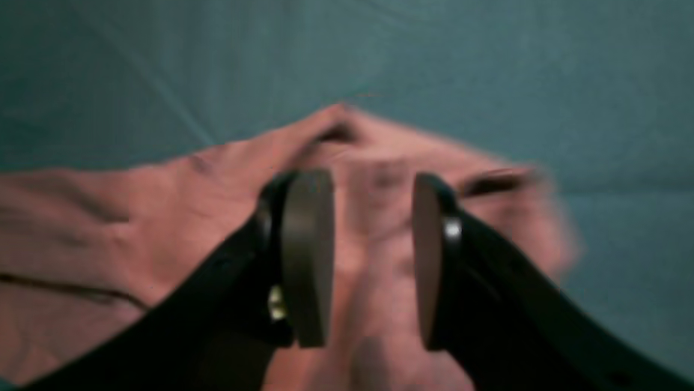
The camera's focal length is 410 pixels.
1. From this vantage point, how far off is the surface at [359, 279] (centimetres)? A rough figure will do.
I'd estimate 18 centimetres.
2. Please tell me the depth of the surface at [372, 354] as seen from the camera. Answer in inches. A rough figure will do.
The depth is 7 inches.
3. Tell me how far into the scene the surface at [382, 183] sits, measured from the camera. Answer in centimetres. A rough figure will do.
About 19 centimetres from the camera.
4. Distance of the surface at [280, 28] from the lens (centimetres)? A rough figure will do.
About 25 centimetres from the camera.
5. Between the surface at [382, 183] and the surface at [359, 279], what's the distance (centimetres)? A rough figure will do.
Straight line: 4 centimetres.
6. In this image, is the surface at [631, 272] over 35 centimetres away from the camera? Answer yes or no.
no
